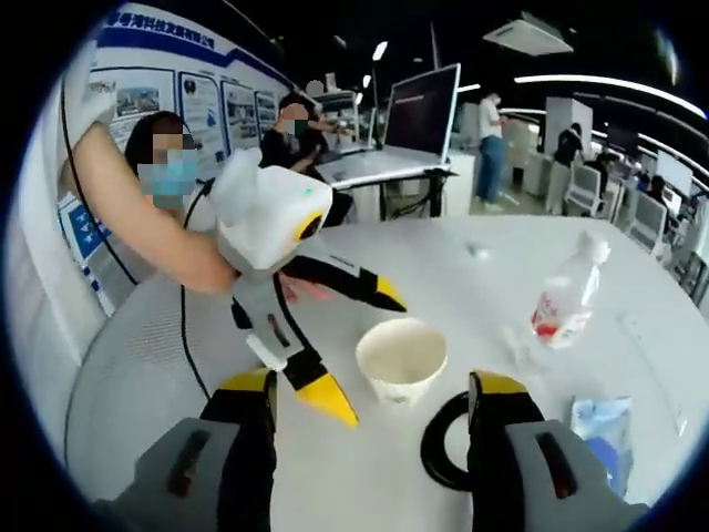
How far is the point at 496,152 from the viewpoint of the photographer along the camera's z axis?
2235 mm

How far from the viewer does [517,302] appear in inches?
12.42

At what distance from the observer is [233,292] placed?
15.0 cm

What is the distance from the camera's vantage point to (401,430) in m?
0.189

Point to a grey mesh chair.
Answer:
[586, 186]

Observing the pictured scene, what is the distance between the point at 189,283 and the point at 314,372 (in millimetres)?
127

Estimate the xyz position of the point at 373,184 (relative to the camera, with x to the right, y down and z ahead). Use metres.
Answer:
(0.011, -0.169, 0.438)

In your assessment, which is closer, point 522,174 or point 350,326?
point 350,326

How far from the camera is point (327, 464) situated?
161 millimetres

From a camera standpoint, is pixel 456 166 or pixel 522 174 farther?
pixel 522 174

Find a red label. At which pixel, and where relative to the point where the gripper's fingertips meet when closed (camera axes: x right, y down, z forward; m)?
(547, 328), offset (0.162, 0.001, 0.045)

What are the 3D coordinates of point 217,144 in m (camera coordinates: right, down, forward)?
(-1.531, -1.282, 1.765)

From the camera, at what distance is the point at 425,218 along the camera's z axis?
589 millimetres

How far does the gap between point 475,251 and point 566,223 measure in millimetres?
480

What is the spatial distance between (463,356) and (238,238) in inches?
10.34

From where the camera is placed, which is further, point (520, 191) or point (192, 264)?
point (520, 191)

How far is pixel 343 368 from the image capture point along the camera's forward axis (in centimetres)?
25.6

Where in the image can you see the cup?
[401,357]

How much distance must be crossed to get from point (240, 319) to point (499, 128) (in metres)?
3.108

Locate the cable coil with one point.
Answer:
(431, 450)

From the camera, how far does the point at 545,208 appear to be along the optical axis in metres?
2.829
